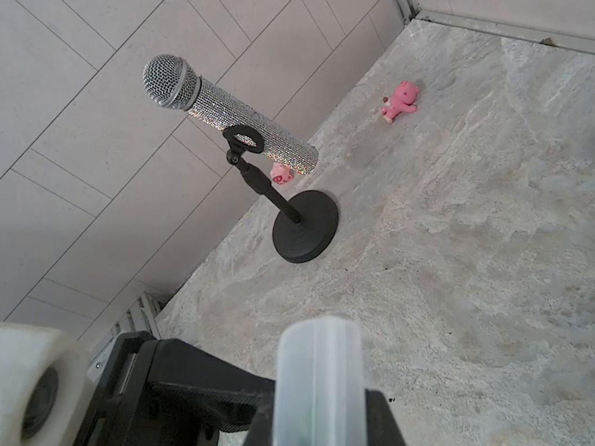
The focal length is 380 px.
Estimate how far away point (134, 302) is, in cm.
73.9
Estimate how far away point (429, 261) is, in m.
0.480
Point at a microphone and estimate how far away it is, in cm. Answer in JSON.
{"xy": [178, 89], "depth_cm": 38.7}
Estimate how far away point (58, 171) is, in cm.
57.6
